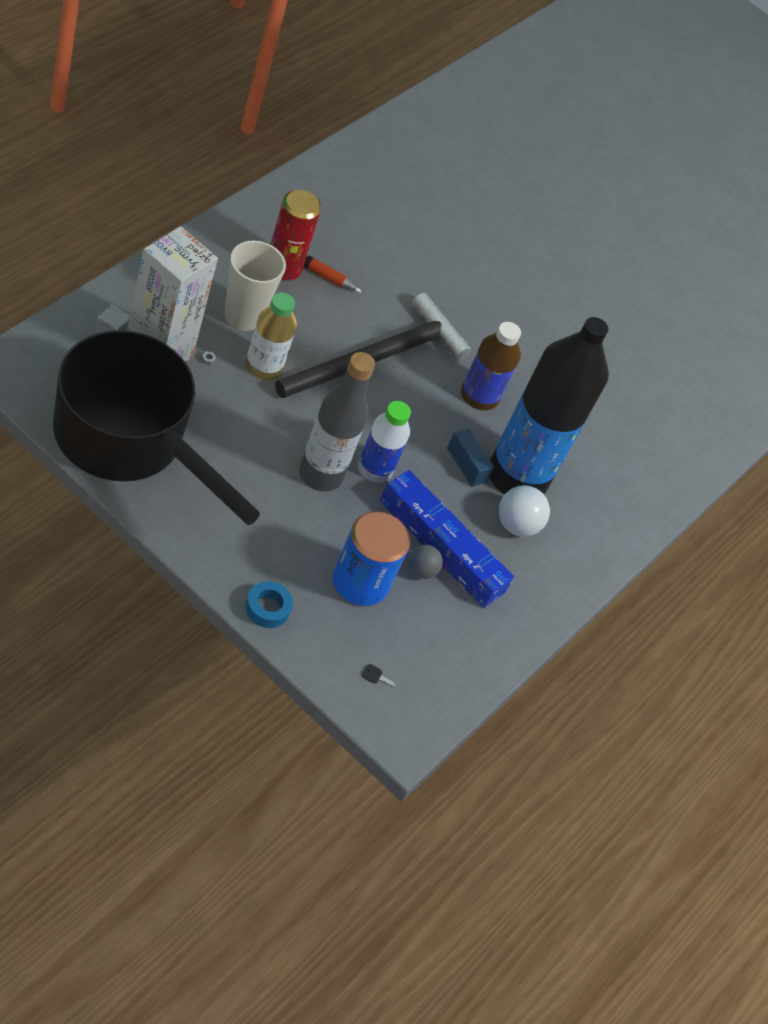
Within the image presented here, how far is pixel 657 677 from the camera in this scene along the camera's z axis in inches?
121.78

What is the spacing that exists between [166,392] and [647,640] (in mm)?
1162

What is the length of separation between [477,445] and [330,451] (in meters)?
0.232

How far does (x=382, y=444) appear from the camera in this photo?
2289 millimetres

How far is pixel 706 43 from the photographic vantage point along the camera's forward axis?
3070 millimetres

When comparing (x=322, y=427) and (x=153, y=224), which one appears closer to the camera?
(x=322, y=427)

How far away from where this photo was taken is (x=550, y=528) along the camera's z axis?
7.810 feet

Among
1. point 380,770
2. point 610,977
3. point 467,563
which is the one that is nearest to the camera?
point 380,770

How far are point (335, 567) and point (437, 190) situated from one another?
0.735m

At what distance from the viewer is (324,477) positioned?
2296mm

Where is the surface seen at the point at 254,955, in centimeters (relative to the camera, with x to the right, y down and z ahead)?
(-19.0, 65.2, 262.8)

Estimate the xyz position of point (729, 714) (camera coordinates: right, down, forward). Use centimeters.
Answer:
(59.6, 34.9, 308.7)

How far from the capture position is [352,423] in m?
2.211

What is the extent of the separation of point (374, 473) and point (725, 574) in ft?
3.722

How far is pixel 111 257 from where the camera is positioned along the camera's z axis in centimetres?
332.9

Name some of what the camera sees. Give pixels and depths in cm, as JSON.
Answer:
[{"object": "bottle", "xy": [385, 443], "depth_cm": 228.5}]

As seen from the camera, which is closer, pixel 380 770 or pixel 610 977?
pixel 380 770

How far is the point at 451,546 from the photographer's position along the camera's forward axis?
7.450 feet
